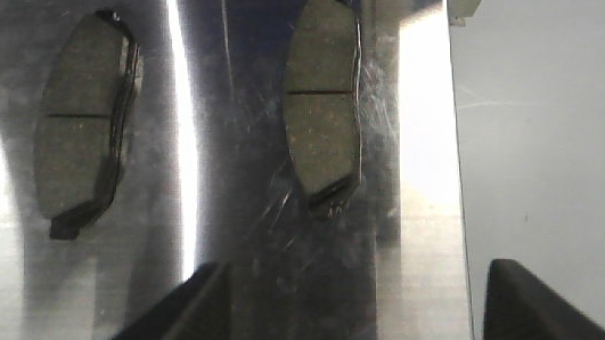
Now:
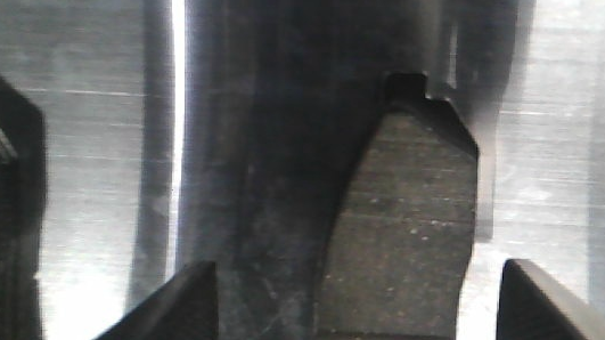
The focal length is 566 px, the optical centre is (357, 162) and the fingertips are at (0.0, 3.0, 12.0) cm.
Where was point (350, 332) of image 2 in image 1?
[300, 91]
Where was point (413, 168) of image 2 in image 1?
[324, 12]
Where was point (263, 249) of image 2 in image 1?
[257, 75]
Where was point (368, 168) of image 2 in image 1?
[304, 13]
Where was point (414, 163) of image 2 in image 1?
[324, 10]
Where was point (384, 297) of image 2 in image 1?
[315, 71]
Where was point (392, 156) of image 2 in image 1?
[314, 8]
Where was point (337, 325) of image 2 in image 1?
[294, 88]
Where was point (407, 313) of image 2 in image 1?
[326, 79]
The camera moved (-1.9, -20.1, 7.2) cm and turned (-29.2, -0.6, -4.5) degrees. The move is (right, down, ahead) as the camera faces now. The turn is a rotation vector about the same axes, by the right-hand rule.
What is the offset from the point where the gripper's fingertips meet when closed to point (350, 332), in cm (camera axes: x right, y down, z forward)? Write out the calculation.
Same point in image 1: (300, 91)
Lens distortion: small
Corrected for the turn = (300, 91) rotated by (29.2, 0.6, 4.5) degrees = (314, -260)
Disparity in y = -260 − 332 = -592 px
Pixels from centre = -260 − 162 = -422 px
Depth = (focal length × move down − pixels from centre × move ahead) ÷ disparity = (566 × (-20.1) − (-422) × 7.2) ÷ (-592) = (-11376.6 − (-3038.4)) ÷ (-592) = -8338.2 ÷ (-592) = 14.1 cm
Right of the camera = (x − centre x) × depth ÷ focal length = (350 − 357) × 14.1 ÷ 566 = -0.2 cm
Down from the camera = (y − centre y) × depth ÷ focal length = (332 − 162) × 14.1 ÷ 566 = 4.2 cm
Offset = (right, down, depth) − fingertips = (-0.2, 4.2, 14.1) − (0.0, 3.0, 12.0) = (-0.2, 1.2, 2.1) cm
Between the fingers? no
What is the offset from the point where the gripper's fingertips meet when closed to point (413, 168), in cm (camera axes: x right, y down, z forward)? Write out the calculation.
Same point in image 1: (324, 12)
Lens distortion: small
Corrected for the turn = (324, 12) rotated by (29.2, 0.6, 4.5) degrees = (350, -388)
Disparity in y = -388 − 168 = -556 px
Pixels from centre = -388 − 162 = -550 px
Depth = (focal length × move down − pixels from centre × move ahead) ÷ disparity = (566 × (-20.1) − (-550) × 7.2) ÷ (-556) = (-11376.6 − (-3960)) ÷ (-556) = -7416.6 ÷ (-556) = 13.3 cm
Right of the camera = (x − centre x) × depth ÷ focal length = (413 − 357) × 13.3 ÷ 566 = 1.3 cm
Down from the camera = (y − centre y) × depth ÷ focal length = (168 − 162) × 13.3 ÷ 566 = 0.1 cm
Offset = (right, down, depth) − fingertips = (1.3, 0.1, 13.3) − (0.0, 3.0, 12.0) = (1.3, -2.9, 1.3) cm
Between the fingers? no
